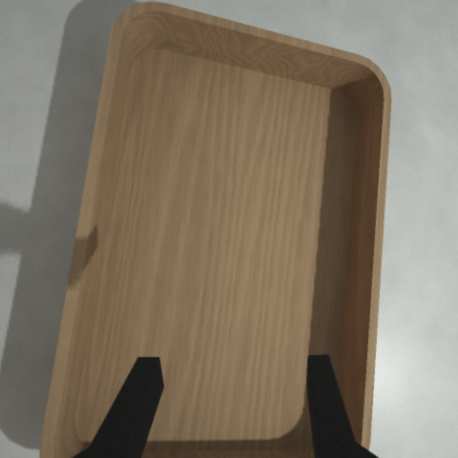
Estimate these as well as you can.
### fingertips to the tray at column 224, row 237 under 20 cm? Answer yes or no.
Yes

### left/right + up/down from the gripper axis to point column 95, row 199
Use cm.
7.3 left, then 2.2 up

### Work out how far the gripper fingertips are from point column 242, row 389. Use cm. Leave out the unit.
12.4

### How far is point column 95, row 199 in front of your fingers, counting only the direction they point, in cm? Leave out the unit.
9.0

